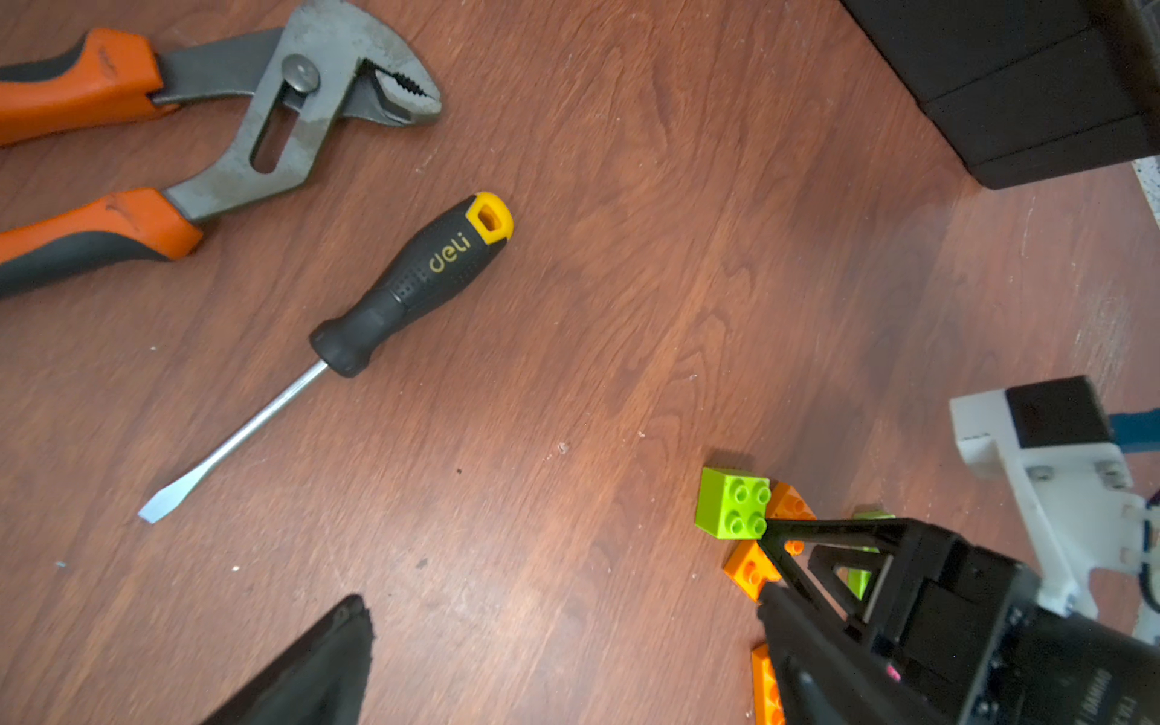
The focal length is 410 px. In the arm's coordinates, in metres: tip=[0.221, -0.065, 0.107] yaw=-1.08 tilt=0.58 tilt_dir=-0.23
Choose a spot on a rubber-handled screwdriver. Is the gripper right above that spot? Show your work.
Rubber-handled screwdriver: pixel (402, 283)
Spot straight below the gripper: (483, 475)
Offset right in the picture ≈ -0.034 m
Offset up in the picture ≈ 0.078 m
Picture right, in the arm's axes = (cos(yaw), sin(yaw)) = (cos(-1.08), sin(-1.08)) = (0.471, -0.882)
Picture up, in the arm's axes = (-sin(yaw), cos(yaw)) = (0.882, 0.471)
Move = offset right × picture right + offset up × picture up = -0.034 × (0.471, -0.882) + 0.078 × (0.882, 0.471) = (0.053, 0.067) m
Target = tip + move = (0.221, -0.065) + (0.053, 0.067) = (0.274, 0.002) m
Distance to move = √(0.053² + 0.067²) = 0.085 m
Lined up (within 0.02 m)? 0.085 ≥ 0.02, so no
